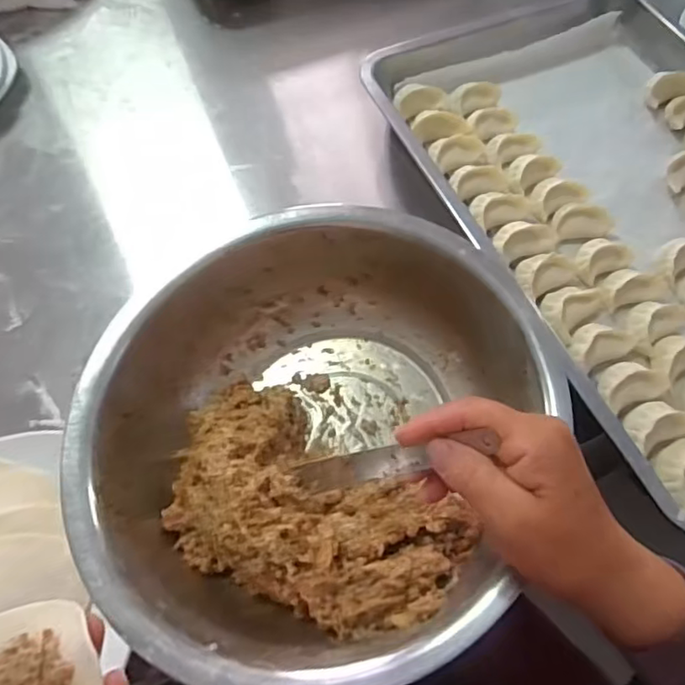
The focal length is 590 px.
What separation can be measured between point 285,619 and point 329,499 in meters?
0.068

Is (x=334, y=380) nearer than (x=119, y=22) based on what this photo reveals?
Yes

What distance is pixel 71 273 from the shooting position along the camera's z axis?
0.514 m

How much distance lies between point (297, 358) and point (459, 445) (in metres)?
0.203

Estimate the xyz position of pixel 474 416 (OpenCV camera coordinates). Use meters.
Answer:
(0.065, 0.034, 0.280)

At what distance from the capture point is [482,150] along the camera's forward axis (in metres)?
0.517

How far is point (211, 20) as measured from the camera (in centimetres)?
64.5

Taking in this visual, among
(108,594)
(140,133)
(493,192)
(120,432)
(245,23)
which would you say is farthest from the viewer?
(245,23)

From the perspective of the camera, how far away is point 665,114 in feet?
1.730

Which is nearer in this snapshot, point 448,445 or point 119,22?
point 448,445

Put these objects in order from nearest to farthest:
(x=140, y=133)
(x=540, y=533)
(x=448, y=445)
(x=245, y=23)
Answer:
(x=540, y=533) → (x=448, y=445) → (x=140, y=133) → (x=245, y=23)

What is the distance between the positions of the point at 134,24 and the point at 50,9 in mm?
95

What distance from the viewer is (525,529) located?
0.262 m

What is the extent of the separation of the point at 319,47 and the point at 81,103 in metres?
0.258

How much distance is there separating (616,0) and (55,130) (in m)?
0.591

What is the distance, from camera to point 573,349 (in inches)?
17.02

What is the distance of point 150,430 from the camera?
41.8 centimetres

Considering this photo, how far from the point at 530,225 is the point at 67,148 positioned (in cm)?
42.4

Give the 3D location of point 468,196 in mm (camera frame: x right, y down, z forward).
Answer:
(117, -134, 509)

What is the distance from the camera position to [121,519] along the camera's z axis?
0.370m

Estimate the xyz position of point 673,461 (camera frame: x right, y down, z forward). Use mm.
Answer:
(233, 83, 391)

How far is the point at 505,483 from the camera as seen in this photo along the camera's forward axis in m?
0.268
